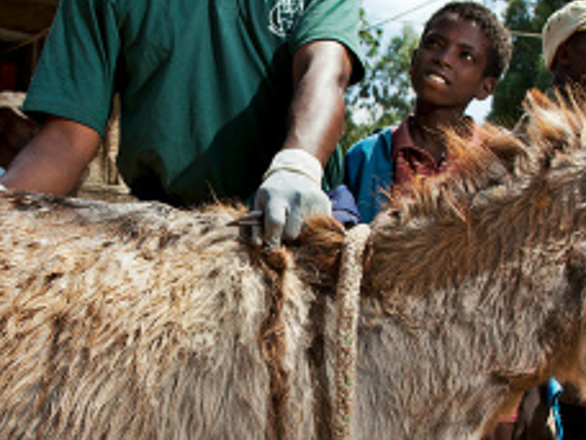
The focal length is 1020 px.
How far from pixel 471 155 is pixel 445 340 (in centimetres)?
43

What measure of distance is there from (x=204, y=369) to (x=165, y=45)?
108 cm

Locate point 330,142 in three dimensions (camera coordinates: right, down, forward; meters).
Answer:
(0.09, -0.20, 2.63)

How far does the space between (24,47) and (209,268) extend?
649 centimetres

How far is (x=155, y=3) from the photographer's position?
283 cm

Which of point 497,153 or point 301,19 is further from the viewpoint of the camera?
point 301,19

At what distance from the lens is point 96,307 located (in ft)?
7.07

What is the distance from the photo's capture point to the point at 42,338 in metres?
2.14

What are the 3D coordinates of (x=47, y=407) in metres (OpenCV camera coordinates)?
(-0.52, 0.40, 2.10)

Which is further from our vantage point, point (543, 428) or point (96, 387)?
point (543, 428)

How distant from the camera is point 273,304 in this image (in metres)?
2.19

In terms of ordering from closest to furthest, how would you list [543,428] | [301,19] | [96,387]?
[96,387] → [301,19] → [543,428]

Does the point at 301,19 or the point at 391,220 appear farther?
the point at 301,19

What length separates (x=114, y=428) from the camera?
2.09 metres

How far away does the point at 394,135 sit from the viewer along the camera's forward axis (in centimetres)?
406

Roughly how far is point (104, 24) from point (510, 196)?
50.5 inches

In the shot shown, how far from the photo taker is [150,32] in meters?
2.83

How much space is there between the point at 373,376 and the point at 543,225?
0.49m

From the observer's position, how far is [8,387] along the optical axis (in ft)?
6.94

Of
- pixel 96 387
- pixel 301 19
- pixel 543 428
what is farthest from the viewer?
pixel 543 428

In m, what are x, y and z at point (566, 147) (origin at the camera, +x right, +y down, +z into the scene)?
(0.59, -0.16, 2.33)

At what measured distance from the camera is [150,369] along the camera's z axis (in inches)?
82.8

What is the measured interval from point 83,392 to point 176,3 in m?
1.22
